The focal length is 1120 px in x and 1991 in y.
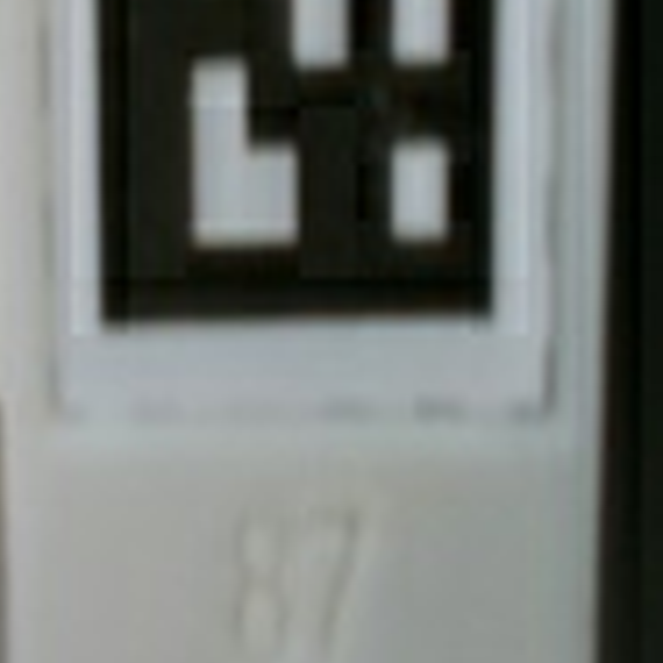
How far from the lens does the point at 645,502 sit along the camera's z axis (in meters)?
0.191

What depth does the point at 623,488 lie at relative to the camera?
19.0 cm

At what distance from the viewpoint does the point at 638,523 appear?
0.628ft

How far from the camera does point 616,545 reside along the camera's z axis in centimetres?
19.2

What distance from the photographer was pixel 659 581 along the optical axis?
0.632 feet
